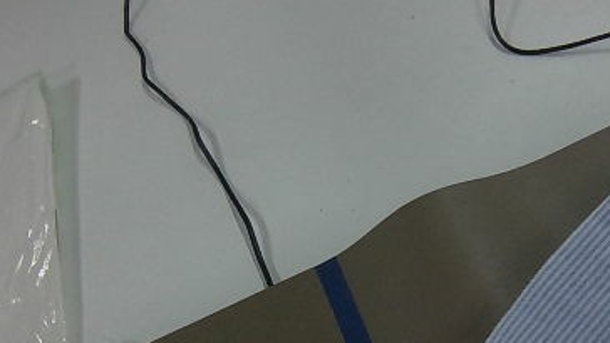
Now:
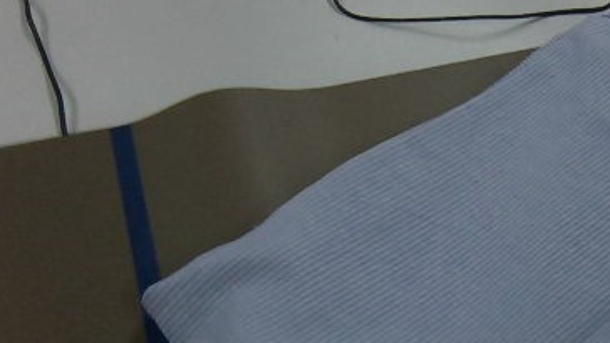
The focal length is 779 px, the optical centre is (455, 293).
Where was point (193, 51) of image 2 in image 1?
[365, 135]
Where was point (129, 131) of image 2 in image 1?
[337, 266]
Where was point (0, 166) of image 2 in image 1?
[214, 337]
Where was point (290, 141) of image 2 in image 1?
[517, 238]
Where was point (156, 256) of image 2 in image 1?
out of view
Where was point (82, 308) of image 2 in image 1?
out of view
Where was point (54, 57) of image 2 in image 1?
[231, 177]
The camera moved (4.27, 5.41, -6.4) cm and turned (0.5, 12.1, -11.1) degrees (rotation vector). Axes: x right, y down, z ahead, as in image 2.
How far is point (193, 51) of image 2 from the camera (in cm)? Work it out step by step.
In image 1: (365, 135)
Lens distortion: small
With the camera's turn undone = (365, 135) rotated by (-0.5, -12.1, 11.1) degrees = (227, 104)
Shift in y = 104 - 51 = 53 px
Pixels from centre = 104 - 293 = -189 px
Depth = (focal length · move down - pixels from centre · move ahead) / shift = (779 · 5.41 - (-189) · (-6.4)) / 53 = (4214.39 - 1209.6) / 53 = 3004.79 / 53 = 56.7 cm
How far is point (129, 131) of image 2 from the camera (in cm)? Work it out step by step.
In image 1: (337, 266)
Lens distortion: small
With the camera's turn undone = (337, 266) rotated by (-0.5, -12.1, 11.1) degrees = (169, 231)
Shift in y = 231 - 131 = 100 px
Pixels from centre = 231 - 293 = -62 px
Depth = (focal length · move down - pixels from centre · move ahead) / shift = (779 · 5.41 - (-62) · (-6.4)) / 100 = (4214.39 - 396.8) / 100 = 3817.59 / 100 = 38.2 cm
